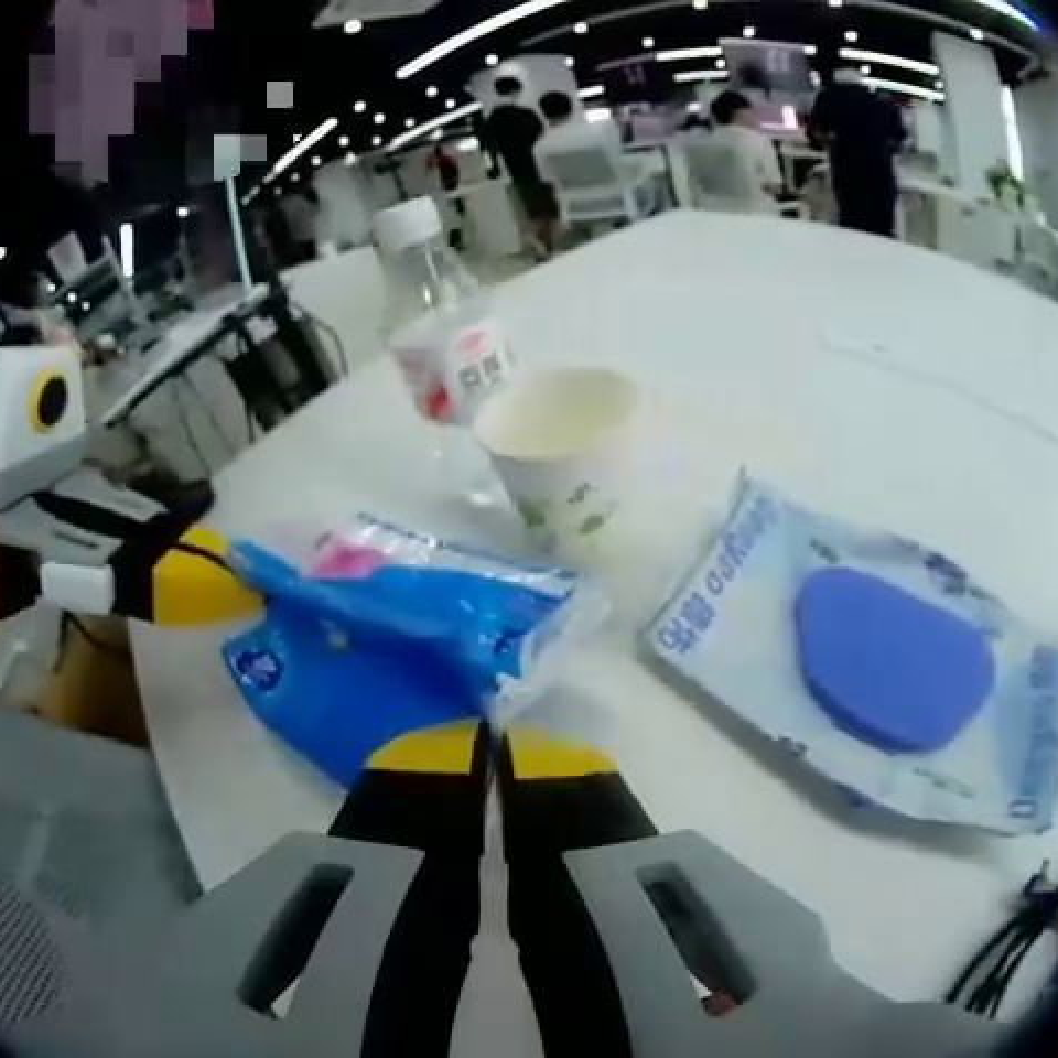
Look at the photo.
camera range to the paper cup at [554, 430] ... 19 cm.
the paper cup at [554, 430] grasp width ... 6 cm.
